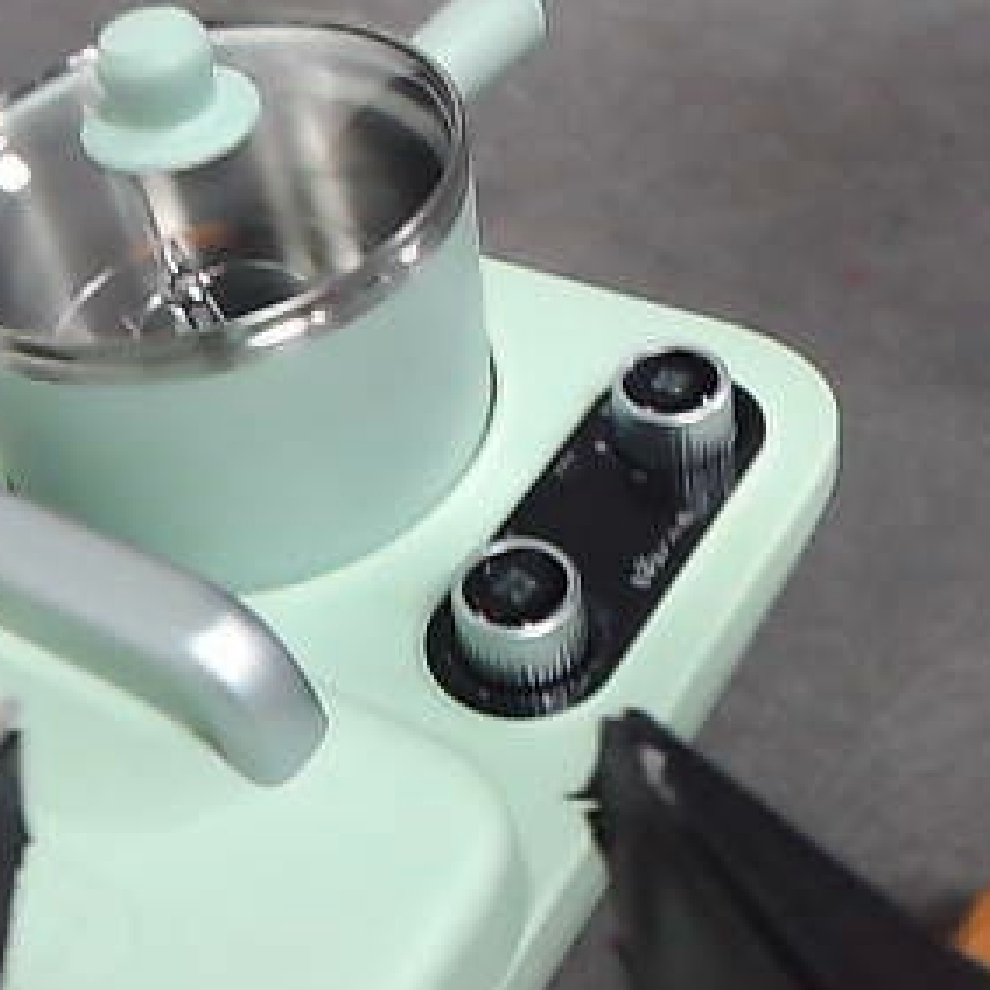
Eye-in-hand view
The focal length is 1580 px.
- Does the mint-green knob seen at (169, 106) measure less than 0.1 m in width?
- Yes.
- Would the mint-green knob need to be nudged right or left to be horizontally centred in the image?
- Right.
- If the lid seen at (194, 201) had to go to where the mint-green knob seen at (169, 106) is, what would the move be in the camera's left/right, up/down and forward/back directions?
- Left 0.003 m / up 0.019 m / back 0.048 m.
